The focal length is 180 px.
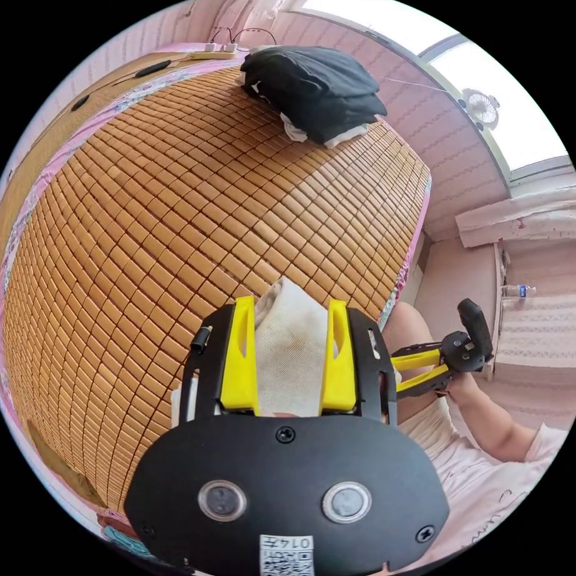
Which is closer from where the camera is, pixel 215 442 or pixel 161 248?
pixel 215 442

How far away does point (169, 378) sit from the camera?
0.195 metres

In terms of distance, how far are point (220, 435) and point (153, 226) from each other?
11.30 inches

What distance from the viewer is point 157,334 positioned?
0.200 m

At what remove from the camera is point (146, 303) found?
0.658ft

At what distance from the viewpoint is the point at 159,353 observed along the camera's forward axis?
0.196 m

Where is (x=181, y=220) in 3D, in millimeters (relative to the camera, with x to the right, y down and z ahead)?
(-160, -103, 227)

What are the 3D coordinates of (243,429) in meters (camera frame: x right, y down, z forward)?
(-0.015, 0.045, 0.044)

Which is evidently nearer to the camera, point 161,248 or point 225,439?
point 225,439

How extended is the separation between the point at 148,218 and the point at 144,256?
0.203 feet

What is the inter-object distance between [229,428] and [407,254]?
1.502ft

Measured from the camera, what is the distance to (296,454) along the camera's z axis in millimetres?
38

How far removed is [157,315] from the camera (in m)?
0.203

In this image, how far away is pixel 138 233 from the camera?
204 mm

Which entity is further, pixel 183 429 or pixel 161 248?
pixel 161 248

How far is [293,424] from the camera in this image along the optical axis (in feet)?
0.153

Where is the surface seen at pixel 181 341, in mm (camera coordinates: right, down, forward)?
(-146, 72, 208)

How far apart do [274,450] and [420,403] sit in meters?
0.362

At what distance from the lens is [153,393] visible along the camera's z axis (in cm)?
18.2

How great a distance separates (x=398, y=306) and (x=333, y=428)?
365 millimetres

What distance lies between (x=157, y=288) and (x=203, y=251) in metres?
0.084
